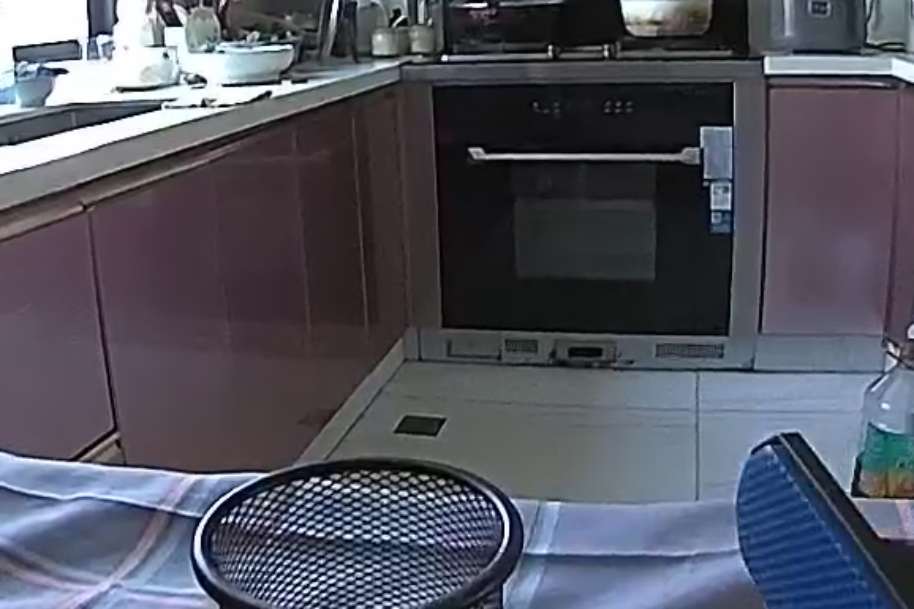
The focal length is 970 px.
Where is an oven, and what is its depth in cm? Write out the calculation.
Location: (584, 200)
Endpoints: (439, 227), (737, 220)
Span in pixels = √((737 - 439)² + (227 - 220)²) = 298 px
Physical span ≈ 75.9 cm
Distance from the camera = focal length × physical span / span in pixels = 970 × 75.9 / 298 = 247.1 cm
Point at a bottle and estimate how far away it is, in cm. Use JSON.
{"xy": [900, 407], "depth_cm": 150.7}
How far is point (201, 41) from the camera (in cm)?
236.0
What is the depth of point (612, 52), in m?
2.37
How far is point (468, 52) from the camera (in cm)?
255.8
